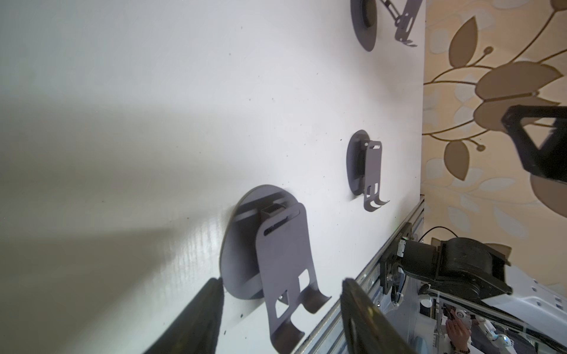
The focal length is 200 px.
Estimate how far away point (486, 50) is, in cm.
50.9
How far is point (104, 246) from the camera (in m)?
0.092
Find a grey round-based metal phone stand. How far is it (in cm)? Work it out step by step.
Location: (363, 150)
Edges: (361, 129), (370, 211)
Size in the image = sqrt((370 - 361)**2 + (211 - 129)**2) = 82 px
True size ~ 10.6 cm
Depth = focal length * true size / size in the image = 200 * 10.6 / 82 = 25.9 cm
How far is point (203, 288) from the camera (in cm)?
8.3
